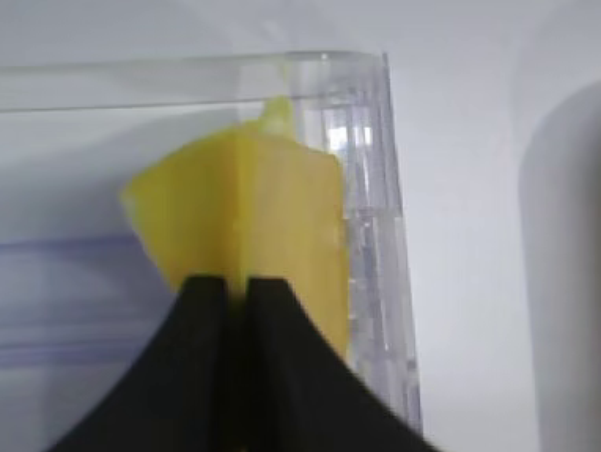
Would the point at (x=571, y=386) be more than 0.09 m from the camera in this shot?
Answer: Yes.
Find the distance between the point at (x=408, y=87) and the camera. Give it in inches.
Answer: 8.1 in.
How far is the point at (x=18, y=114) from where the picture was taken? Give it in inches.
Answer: 8.3 in.
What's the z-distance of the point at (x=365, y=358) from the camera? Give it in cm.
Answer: 21.0 cm.
